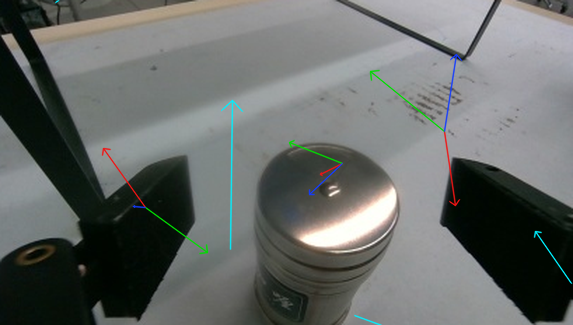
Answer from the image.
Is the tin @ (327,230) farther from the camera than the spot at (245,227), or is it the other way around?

spot at (245,227)

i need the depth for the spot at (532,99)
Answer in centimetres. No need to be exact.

28

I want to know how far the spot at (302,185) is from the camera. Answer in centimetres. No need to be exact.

9

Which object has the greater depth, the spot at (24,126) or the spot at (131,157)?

spot at (131,157)

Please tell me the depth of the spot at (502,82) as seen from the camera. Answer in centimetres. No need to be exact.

30

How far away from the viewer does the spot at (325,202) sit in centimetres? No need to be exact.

8

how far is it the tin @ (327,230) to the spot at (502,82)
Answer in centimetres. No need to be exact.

31

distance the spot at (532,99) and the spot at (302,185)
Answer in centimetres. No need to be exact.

30

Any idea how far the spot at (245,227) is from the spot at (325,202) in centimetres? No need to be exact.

9

